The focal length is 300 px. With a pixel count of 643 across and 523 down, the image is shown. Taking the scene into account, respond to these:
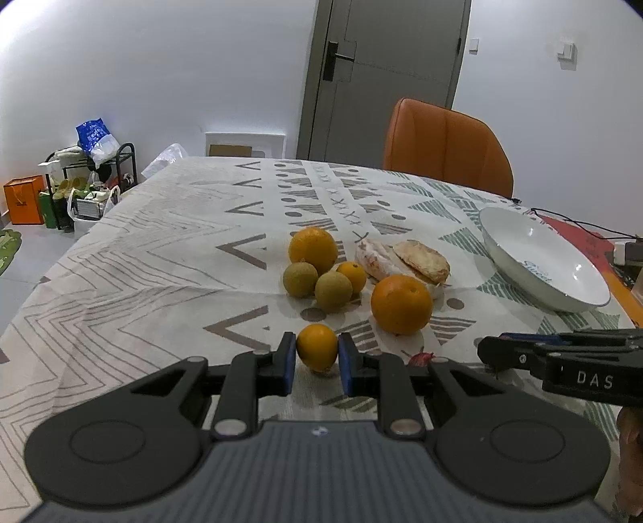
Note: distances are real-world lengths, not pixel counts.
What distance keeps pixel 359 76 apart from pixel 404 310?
5.443ft

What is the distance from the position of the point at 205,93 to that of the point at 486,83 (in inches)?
60.43

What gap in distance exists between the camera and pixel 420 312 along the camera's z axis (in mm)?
190

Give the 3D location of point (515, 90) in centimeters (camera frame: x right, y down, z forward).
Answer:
(92.3, -84.2, 99.2)

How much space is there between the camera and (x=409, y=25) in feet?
4.03

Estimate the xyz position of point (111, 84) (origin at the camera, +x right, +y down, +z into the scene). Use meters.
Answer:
(-1.239, -1.103, 1.205)

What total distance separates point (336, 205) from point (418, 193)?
16.8cm

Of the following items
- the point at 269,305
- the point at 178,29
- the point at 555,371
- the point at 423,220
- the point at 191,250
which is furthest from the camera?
the point at 178,29

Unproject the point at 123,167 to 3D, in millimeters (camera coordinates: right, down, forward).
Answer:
(-1202, -624, 1481)

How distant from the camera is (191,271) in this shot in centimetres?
22.4

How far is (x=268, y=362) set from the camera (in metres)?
0.10

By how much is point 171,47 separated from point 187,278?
5.646 feet

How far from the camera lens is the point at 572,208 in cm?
79.0

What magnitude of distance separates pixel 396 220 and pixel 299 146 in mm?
1451

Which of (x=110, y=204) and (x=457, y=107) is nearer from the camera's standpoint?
(x=110, y=204)

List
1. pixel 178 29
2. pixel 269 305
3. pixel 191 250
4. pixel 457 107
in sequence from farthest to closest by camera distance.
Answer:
pixel 457 107 > pixel 178 29 > pixel 191 250 > pixel 269 305

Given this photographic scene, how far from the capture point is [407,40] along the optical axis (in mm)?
1286

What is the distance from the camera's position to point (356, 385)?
9.8 centimetres

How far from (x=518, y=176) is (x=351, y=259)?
1252 mm

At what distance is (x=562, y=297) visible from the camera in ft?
0.71

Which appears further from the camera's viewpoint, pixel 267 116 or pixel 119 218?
pixel 267 116

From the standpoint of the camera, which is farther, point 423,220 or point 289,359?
point 423,220

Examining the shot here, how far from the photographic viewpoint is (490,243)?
0.28m
